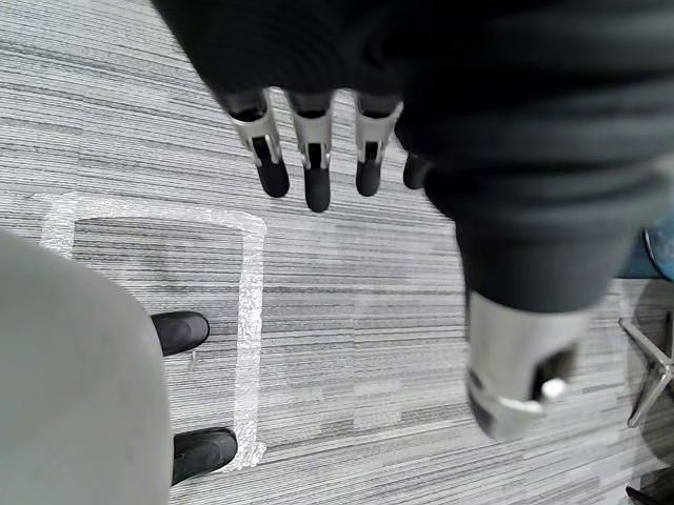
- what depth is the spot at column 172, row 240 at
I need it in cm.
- approximately 51.2 cm
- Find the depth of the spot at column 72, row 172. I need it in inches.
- approximately 18.4 in
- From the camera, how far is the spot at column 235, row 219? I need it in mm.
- approximately 555 mm
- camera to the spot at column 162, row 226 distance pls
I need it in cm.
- approximately 50.8 cm
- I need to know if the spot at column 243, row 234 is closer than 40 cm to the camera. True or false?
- false
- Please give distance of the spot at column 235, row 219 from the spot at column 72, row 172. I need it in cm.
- approximately 23.6 cm
